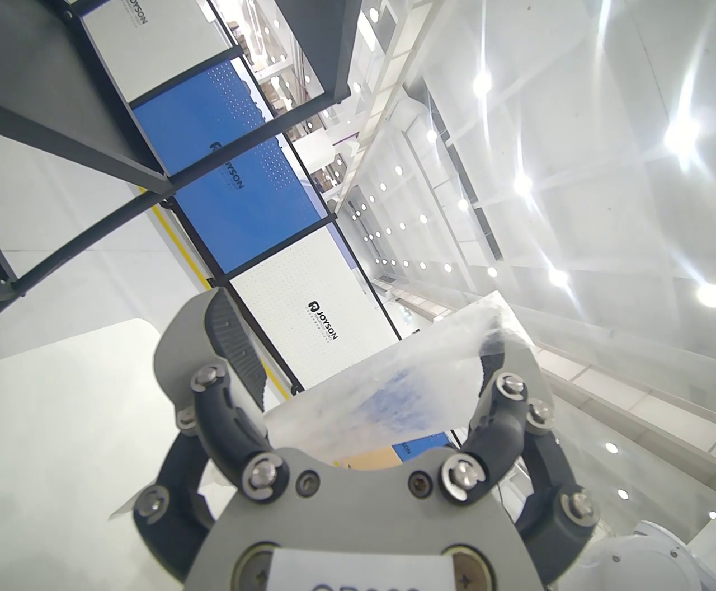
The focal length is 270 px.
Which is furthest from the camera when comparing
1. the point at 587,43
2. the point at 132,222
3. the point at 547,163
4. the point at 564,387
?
the point at 564,387

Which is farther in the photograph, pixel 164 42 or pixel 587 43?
pixel 587 43

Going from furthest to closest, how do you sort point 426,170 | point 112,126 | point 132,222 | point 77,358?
point 426,170 → point 132,222 → point 112,126 → point 77,358

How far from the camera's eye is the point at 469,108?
739.5 centimetres

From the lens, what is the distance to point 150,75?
1.832 metres

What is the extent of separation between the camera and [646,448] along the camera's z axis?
6378mm

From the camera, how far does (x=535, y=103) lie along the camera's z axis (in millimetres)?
5982

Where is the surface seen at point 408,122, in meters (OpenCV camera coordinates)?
(1.553, -6.310, 9.618)

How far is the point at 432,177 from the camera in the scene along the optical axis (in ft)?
33.507

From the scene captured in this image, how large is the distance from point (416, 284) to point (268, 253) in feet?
40.415

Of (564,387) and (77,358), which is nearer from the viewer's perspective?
(77,358)

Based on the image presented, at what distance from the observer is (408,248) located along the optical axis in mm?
13763

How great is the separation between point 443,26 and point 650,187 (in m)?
6.233

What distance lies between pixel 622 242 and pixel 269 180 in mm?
7952

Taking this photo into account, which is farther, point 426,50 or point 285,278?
point 426,50

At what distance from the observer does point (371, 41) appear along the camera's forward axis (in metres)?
7.433

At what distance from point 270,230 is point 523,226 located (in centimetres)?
846.2

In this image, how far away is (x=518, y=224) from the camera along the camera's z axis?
8.333 metres

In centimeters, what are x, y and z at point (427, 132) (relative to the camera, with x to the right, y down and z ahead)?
(213.4, -569.1, 922.7)

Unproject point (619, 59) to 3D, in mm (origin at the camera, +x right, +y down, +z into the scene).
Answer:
(4530, -4224, 4098)

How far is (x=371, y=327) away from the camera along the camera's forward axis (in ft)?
8.135

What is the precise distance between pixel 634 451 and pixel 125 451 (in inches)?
422.76

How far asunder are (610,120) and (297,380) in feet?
24.447
